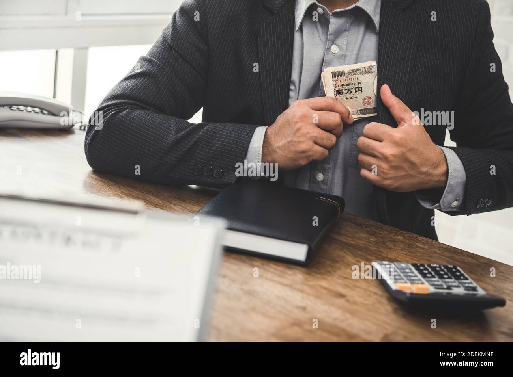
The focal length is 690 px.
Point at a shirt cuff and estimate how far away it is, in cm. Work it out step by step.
Position in the image: (451, 188)
Edges: (437, 209), (459, 158)
Size in pixels = √((459 − 437)² + (209 − 158)²) = 56 px
True size ≈ 8.3 cm
Depth = focal length × true size / size in pixels = 690 × 8.3 / 56 = 102.3 cm
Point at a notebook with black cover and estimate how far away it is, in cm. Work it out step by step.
Position in the image: (274, 219)
Edges: (198, 212), (332, 224)
Size in pixels = √((332 − 198)² + (224 − 212)²) = 135 px
True size ≈ 16.4 cm
Depth = focal length × true size / size in pixels = 690 × 16.4 / 135 = 83.8 cm
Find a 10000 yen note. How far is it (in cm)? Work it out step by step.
Position in the image: (353, 87)
Edges: (326, 68), (377, 105)
Size in pixels = √((377 − 326)² + (105 − 68)²) = 63 px
True size ≈ 9.7 cm
Depth = focal length × true size / size in pixels = 690 × 9.7 / 63 = 106.2 cm
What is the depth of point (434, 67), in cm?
109.4
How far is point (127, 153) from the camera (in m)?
1.020
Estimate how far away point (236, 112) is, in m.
1.145
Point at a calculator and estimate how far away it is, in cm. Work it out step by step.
Position in the image: (433, 286)
Edges: (373, 271), (505, 303)
Size in pixels = √((505 − 373)² + (303 − 271)²) = 136 px
True size ≈ 14.8 cm
Depth = focal length × true size / size in pixels = 690 × 14.8 / 136 = 75.1 cm
